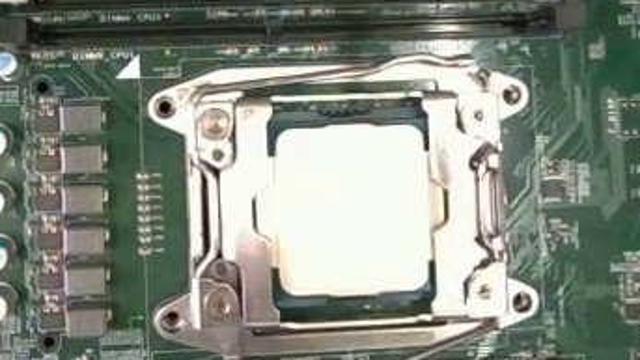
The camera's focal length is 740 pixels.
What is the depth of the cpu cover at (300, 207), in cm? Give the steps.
Real span ≈ 8.2 cm
Endpoints: (189, 212), (503, 198)
Span in pixels = sqrt((503 - 189)^2 + (212 - 198)^2) = 314 px
Depth = focal length * real span / span in pixels = 740 * 8.2 / 314 = 19.3 cm
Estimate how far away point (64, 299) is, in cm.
19.0
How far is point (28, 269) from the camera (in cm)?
19.0
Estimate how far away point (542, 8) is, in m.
0.192
